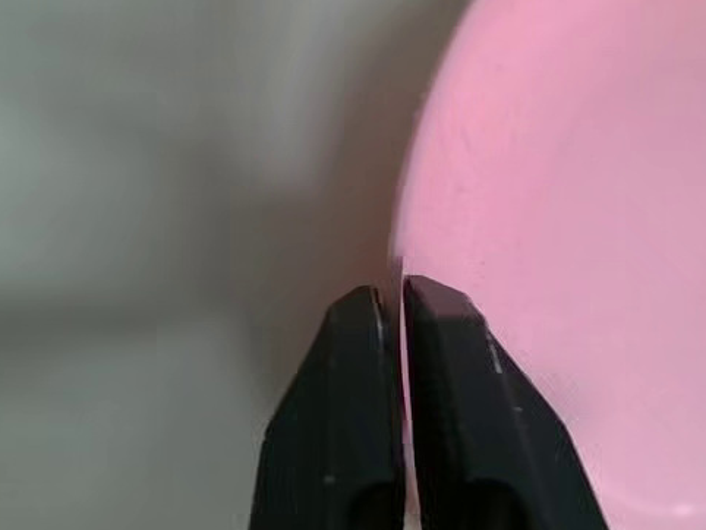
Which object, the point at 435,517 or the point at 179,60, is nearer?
the point at 435,517

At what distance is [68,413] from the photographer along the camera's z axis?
3.95 inches

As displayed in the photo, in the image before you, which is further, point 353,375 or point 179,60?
point 179,60

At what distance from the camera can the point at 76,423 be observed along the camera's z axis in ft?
0.330

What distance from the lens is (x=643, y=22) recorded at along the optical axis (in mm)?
137

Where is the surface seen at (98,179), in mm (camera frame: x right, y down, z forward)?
(-48, -16, 108)

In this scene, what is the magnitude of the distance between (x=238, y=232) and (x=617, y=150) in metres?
0.088

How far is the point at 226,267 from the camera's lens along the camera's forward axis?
116 mm

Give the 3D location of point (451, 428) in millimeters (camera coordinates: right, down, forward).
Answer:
(11, 18, 65)

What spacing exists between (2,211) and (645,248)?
5.32 inches

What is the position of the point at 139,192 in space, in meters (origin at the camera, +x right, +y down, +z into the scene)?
(-0.041, -0.014, 0.111)

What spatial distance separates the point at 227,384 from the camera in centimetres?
11.2

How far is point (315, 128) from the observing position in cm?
12.6

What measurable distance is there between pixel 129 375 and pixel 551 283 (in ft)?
0.290

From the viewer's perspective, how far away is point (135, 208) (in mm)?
110

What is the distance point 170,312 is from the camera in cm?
11.0

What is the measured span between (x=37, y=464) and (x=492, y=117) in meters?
0.107

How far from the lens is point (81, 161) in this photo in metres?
0.107

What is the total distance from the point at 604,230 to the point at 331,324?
8.1cm

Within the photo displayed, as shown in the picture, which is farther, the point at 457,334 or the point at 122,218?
the point at 122,218
